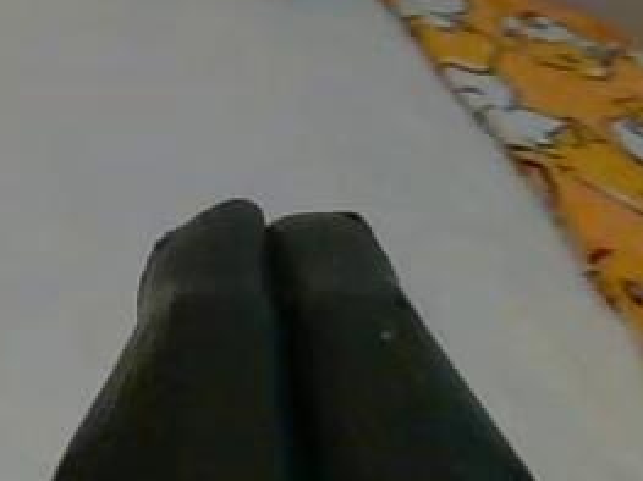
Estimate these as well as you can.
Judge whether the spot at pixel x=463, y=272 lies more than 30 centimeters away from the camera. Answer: Yes
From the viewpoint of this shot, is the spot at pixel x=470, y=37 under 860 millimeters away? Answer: No
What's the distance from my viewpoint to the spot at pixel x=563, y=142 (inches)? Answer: It's about 36.2 inches away.
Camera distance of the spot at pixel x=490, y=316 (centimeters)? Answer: 62.6 centimeters from the camera.
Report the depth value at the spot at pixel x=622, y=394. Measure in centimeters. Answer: That's 60.4 centimeters.
